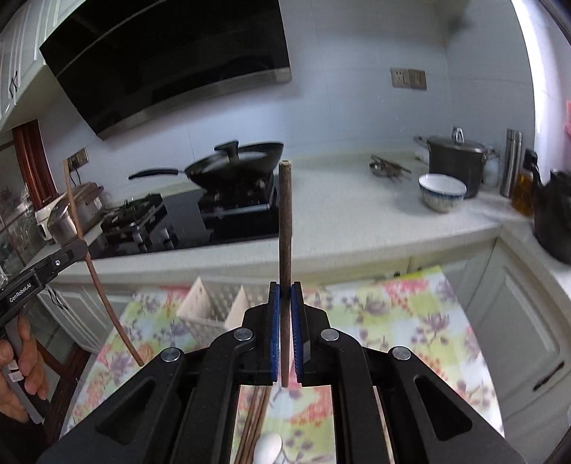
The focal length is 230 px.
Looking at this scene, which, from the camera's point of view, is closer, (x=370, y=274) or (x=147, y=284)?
(x=370, y=274)

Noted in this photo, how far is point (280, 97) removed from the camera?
2.637 feet

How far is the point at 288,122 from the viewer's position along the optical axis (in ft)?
2.81

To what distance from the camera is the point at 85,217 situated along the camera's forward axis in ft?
2.62

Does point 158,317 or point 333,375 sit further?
point 158,317

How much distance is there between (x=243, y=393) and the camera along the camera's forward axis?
11.97 inches

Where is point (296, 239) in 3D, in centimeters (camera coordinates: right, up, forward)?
(2.3, -1.5, 49.7)

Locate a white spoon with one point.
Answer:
[267,449]

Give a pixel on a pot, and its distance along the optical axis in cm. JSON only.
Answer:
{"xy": [455, 161], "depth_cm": 48.1}

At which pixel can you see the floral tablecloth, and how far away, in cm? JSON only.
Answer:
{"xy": [392, 322], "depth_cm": 37.4}

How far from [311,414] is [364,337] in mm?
166

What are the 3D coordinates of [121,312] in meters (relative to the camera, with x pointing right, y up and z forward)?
(-0.578, -0.285, 0.626)

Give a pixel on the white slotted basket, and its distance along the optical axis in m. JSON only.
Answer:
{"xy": [212, 307], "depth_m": 0.370}

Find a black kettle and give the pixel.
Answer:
[557,218]

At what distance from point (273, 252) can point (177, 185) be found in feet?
2.49

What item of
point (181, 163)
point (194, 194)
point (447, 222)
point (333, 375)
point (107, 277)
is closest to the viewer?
point (333, 375)

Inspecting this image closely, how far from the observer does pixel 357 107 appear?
814 mm

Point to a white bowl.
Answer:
(441, 191)

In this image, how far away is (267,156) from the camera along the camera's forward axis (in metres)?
0.57

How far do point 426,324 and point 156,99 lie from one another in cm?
108.5

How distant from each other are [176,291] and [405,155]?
1.02 meters

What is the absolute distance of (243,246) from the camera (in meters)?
0.50

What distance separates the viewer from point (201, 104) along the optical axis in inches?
31.87
